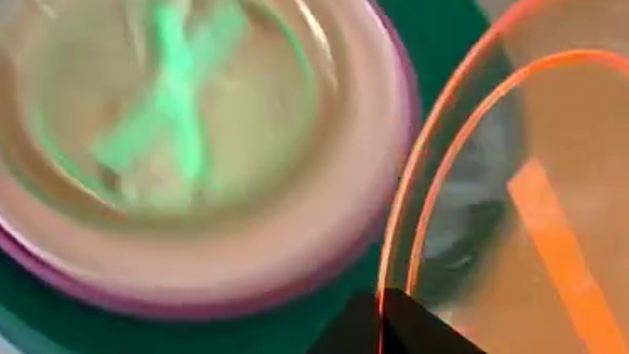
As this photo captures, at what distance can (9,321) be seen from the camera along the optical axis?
0.193 m

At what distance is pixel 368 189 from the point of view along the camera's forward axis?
21.8 centimetres

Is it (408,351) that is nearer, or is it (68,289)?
(408,351)

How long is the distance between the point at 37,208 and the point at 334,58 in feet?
0.461

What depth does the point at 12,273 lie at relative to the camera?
189 millimetres

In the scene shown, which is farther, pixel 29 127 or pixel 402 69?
pixel 402 69

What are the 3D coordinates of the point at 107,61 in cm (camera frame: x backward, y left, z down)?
(-24.1, 9.0, -5.0)

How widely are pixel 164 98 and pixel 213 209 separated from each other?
0.061 m

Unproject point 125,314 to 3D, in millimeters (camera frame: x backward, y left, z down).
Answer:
(-190, 67, 49)

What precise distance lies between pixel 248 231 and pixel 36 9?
0.129 meters

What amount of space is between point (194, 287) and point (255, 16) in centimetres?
13.7

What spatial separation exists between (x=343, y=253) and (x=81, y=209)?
0.097 m

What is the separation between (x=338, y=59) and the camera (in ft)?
0.838

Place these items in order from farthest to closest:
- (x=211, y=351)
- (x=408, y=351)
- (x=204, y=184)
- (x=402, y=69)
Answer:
(x=402, y=69) > (x=204, y=184) > (x=211, y=351) > (x=408, y=351)

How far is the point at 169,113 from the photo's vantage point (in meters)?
0.237

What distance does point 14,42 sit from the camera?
220 millimetres

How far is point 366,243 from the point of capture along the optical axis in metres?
0.209

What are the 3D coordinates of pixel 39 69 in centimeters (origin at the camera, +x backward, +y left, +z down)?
(-22.3, 11.0, -4.3)

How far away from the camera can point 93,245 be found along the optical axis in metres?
0.193

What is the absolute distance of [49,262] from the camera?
191 mm

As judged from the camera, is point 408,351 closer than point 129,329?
Yes

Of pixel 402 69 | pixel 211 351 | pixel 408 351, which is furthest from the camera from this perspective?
pixel 402 69

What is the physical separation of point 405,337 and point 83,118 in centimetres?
18.5
